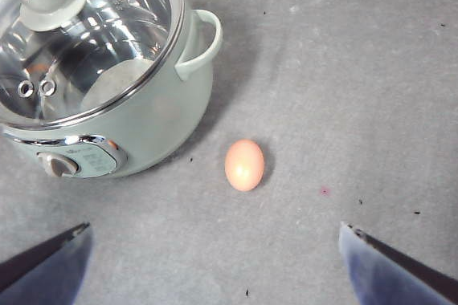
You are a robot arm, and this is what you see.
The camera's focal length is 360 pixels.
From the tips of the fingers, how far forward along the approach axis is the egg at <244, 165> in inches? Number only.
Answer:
9.2
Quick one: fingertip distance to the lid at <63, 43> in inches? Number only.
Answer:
15.6
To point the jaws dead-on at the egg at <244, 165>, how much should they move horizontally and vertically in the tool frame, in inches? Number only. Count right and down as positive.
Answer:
[0.8, 2.6]
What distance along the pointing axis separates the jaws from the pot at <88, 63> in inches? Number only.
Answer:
14.3
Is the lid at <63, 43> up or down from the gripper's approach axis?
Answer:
up
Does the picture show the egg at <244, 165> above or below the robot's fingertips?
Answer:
above
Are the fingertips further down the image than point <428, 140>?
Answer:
yes
